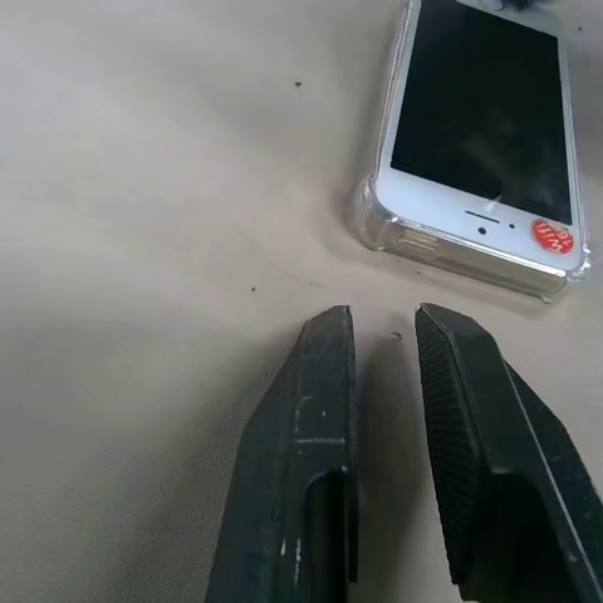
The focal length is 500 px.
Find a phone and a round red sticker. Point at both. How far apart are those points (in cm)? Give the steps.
Phone: at (475, 175), depth ≈ 12.4 cm
Round red sticker: at (554, 238), depth ≈ 12.0 cm
Offset across the image ≈ 2.4 cm
Depth offset = 12.4 − 12.0 = 0.4 cm
Distance = √(offset across the image² + depth offset²) = √(2.4² + 0.4²) = 2.4 cm
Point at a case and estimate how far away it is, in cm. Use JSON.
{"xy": [383, 231], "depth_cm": 11.3}
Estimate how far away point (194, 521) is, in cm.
8.5
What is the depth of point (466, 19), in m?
0.158
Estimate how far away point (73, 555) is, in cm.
7.5
